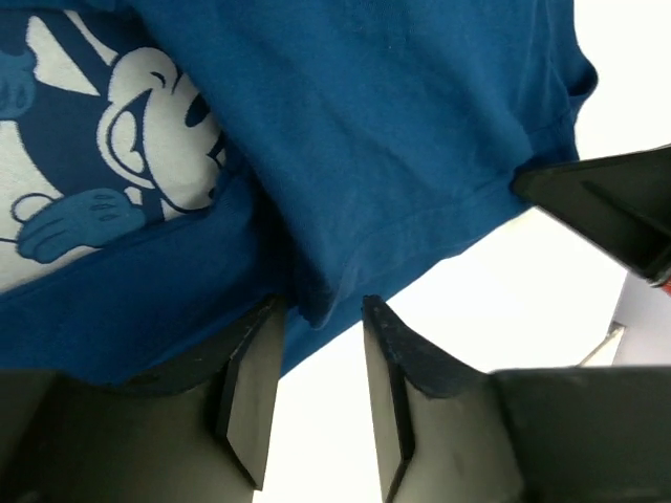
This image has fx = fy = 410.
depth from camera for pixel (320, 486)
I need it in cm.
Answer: Approx. 23.8 cm
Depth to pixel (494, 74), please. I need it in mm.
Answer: Approx. 188 mm
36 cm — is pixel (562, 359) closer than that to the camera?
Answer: No
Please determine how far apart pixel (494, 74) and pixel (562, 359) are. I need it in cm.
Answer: Approx. 40.4 cm
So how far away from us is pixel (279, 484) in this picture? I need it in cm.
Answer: Approx. 21.3 cm
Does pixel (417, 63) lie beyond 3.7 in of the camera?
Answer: Yes
